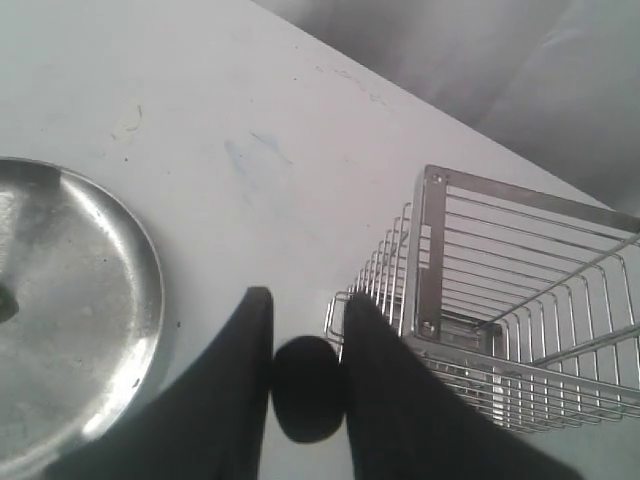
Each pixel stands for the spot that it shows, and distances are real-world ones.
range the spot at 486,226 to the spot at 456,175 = 29 cm.
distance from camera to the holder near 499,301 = 49 cm.
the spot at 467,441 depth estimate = 7 cm.
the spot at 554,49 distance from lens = 59 cm.
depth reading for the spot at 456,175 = 28 cm.
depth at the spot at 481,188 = 28 cm.
